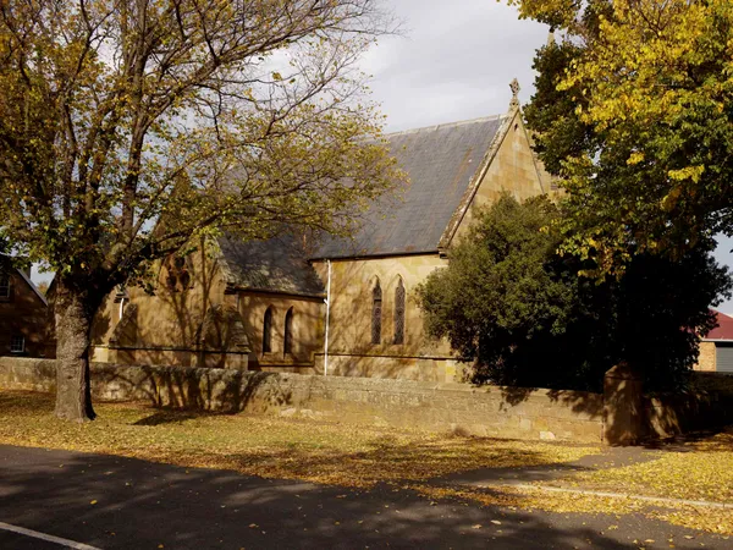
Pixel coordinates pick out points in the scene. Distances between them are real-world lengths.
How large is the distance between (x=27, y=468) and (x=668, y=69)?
11572 millimetres

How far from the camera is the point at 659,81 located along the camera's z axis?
1246cm

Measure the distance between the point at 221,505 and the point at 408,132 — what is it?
1089 inches

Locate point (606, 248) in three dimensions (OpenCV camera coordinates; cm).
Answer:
(478, -52, 1495)

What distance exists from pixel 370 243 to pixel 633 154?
57.9 feet

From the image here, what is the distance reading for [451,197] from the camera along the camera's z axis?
28750 millimetres

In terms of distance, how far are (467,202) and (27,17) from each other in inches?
641

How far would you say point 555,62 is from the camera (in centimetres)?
1811

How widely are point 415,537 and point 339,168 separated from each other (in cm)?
1079

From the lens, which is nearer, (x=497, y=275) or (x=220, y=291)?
(x=497, y=275)

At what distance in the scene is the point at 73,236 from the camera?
14930mm

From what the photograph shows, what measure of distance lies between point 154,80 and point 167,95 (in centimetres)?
51

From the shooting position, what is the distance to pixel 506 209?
20.2m

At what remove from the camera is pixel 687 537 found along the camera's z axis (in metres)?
7.62

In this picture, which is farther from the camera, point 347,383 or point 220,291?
point 220,291

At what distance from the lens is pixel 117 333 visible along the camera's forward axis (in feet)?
101

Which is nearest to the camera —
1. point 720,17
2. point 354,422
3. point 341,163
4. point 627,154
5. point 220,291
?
point 720,17

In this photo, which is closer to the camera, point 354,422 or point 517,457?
point 517,457

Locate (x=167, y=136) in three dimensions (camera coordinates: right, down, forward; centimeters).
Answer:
(-417, -291, 1577)

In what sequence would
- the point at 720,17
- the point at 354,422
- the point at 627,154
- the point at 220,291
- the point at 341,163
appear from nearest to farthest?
the point at 720,17
the point at 627,154
the point at 341,163
the point at 354,422
the point at 220,291

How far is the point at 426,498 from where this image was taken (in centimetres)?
934

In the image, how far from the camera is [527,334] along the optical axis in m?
19.0

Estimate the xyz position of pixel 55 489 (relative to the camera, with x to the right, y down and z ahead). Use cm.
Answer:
(-372, 257, 898)
